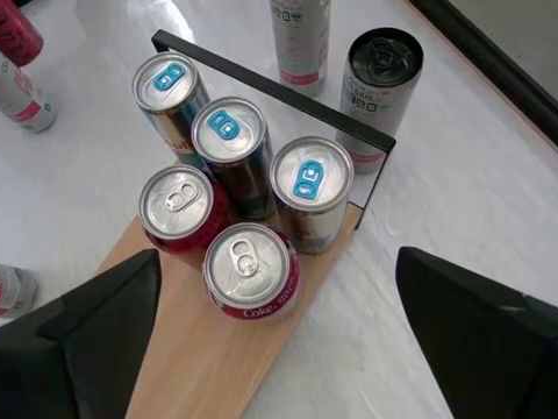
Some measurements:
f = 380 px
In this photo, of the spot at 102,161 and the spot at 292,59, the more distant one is the spot at 102,161.
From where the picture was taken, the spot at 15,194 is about 460mm away.
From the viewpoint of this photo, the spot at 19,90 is 428mm away.
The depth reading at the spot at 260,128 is 254mm.
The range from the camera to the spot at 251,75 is 270mm.
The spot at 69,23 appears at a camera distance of 552mm.
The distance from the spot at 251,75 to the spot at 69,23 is 456mm.
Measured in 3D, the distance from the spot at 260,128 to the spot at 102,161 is 299mm.
